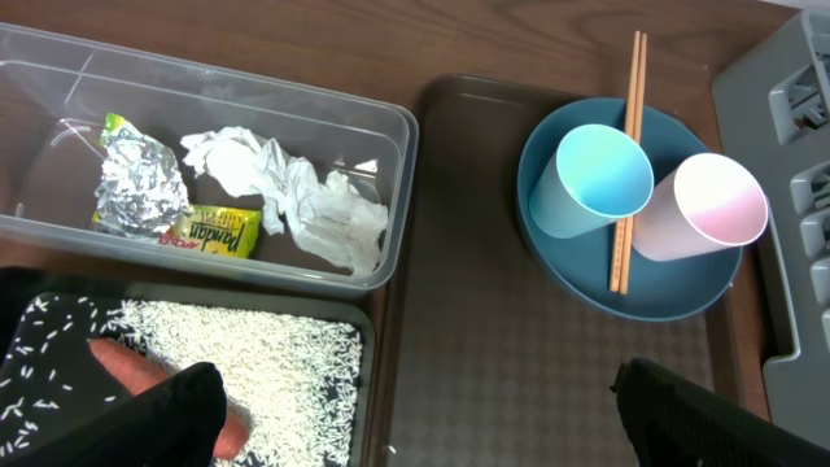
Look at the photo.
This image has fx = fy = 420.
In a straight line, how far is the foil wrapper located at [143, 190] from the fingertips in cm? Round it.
About 32 centimetres.
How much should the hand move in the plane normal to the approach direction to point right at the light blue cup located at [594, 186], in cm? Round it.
To line the gripper up with the light blue cup located at [594, 186] in its own frame, it should move 15 centimetres to the right and 5 centimetres down.
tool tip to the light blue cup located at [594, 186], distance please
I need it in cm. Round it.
It's 31 centimetres.
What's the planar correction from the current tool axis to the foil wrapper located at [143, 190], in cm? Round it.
Aligning the claw with the foil wrapper located at [143, 190] in the gripper's own frame takes 21 centimetres to the left and 4 centimetres down.
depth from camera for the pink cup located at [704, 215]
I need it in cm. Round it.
Around 36 centimetres.
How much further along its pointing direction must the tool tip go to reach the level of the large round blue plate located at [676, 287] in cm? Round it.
It's 23 centimetres.
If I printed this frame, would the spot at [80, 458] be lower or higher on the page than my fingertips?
The spot at [80, 458] is lower in the frame.
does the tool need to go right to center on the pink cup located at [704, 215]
Yep.
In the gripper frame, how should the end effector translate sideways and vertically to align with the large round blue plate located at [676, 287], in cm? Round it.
The sideways and vertical offset from the gripper's axis to the large round blue plate located at [676, 287] is 22 centimetres to the right and 13 centimetres down.
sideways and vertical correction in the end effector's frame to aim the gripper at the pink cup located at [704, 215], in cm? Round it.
The sideways and vertical offset from the gripper's axis to the pink cup located at [704, 215] is 25 centimetres to the right and 7 centimetres down.
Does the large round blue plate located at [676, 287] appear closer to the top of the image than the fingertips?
Yep.
